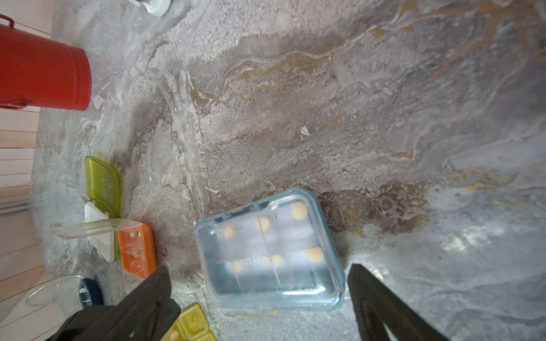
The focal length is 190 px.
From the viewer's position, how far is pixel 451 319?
0.103m

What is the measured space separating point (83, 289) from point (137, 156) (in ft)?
1.094

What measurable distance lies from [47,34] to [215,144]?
50.0 centimetres

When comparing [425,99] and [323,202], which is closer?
[425,99]

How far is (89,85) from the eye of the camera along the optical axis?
0.978ft

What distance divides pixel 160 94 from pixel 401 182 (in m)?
0.235

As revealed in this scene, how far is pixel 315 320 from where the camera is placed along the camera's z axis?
0.471 ft

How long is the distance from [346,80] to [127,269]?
32.9cm

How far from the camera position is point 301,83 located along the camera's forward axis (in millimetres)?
131

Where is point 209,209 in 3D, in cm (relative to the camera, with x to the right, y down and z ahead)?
(-5.2, 3.9, 19.1)

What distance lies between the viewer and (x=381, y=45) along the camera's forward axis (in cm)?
10.6

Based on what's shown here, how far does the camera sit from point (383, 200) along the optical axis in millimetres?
113

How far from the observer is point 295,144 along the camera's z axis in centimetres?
13.8

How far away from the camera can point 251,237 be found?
153 millimetres

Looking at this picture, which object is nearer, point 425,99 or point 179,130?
point 425,99

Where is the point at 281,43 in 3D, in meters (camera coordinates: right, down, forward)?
(0.014, -0.083, 0.135)

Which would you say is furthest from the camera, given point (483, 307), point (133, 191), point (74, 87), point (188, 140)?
point (74, 87)

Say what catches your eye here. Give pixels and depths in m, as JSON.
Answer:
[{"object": "light blue pillbox", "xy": [268, 254], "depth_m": 0.147}]
